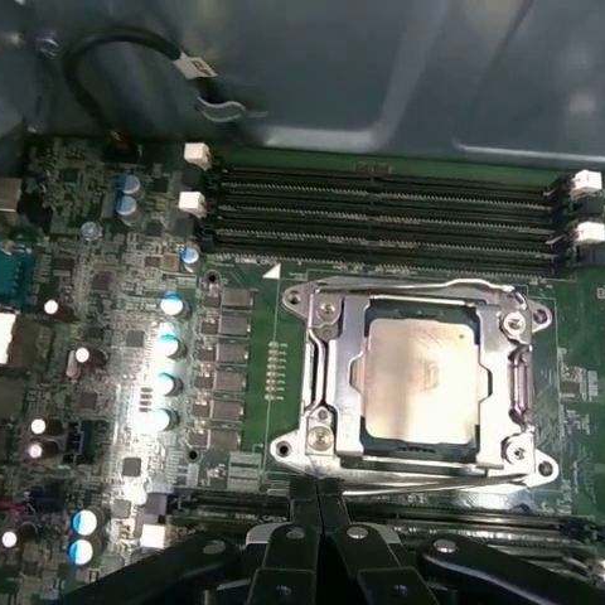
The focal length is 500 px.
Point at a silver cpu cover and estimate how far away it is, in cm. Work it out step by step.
Pixel: (416, 397)
Edge pixels: (303, 381), (531, 385)
Size in the image = sqrt((531 - 303)^2 + (385 - 381)^2) = 228 px
Real size ≈ 8.2 cm
Distance from the camera = focal length * real size / size in the image = 500 * 8.2 / 228 = 18.0 cm
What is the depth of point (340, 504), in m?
0.135
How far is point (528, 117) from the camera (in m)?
0.177
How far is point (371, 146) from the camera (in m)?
0.203
